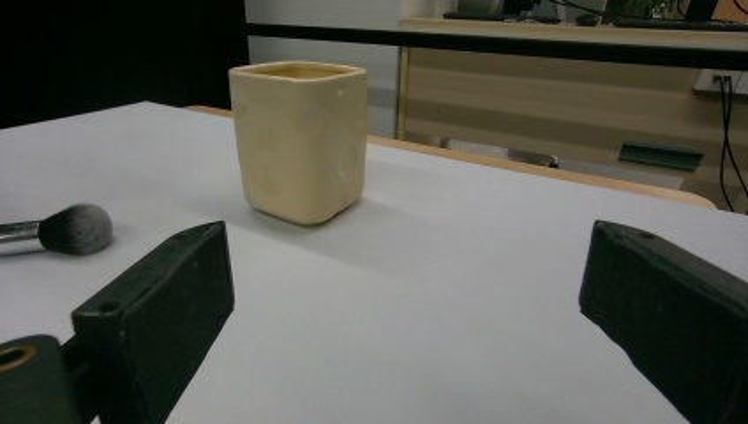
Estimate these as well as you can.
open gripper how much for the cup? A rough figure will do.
97 mm
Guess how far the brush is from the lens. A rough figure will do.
246 mm
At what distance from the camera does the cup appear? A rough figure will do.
255 mm
